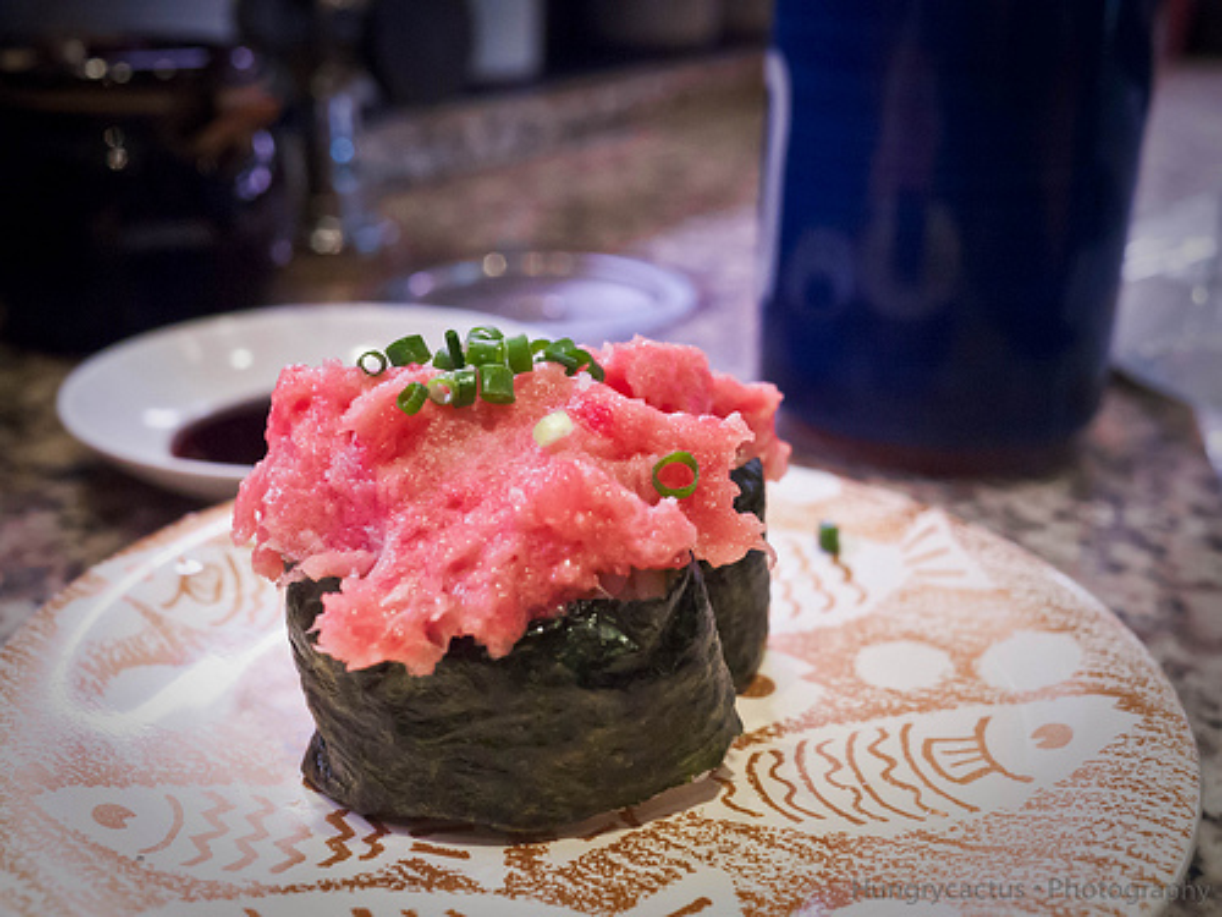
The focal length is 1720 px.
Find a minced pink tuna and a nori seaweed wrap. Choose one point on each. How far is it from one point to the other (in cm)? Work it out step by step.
Minced pink tuna: at (480, 504), depth ≈ 17.8 cm
Nori seaweed wrap: at (526, 715), depth ≈ 17.8 cm
Offset in the image plane ≈ 2.2 cm
Depth offset = 17.8 - 17.8 = 0.0 cm
Straight-line distance = √(offset in the image plane² + depth offset²) = √(2.2² + 0.0²) = 2.2 cm
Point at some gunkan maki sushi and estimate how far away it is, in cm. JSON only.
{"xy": [499, 578], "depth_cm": 17.1}
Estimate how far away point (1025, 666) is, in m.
0.200
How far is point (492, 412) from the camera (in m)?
0.186
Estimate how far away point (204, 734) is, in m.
0.191
